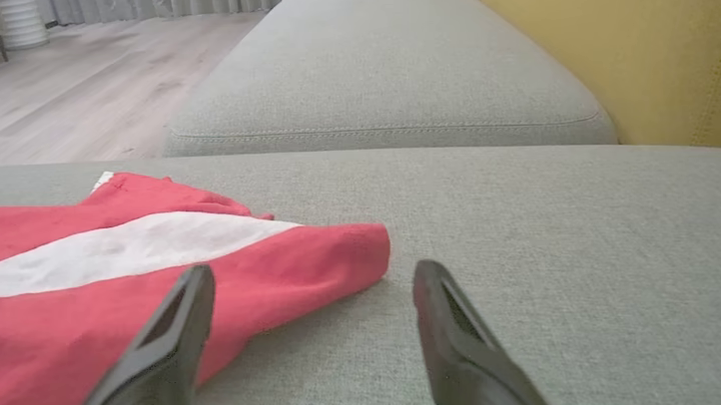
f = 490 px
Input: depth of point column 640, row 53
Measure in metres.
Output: 0.60 m.
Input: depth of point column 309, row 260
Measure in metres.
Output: 0.22 m.
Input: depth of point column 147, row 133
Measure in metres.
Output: 1.53 m.
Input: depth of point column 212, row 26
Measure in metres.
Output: 3.11 m.
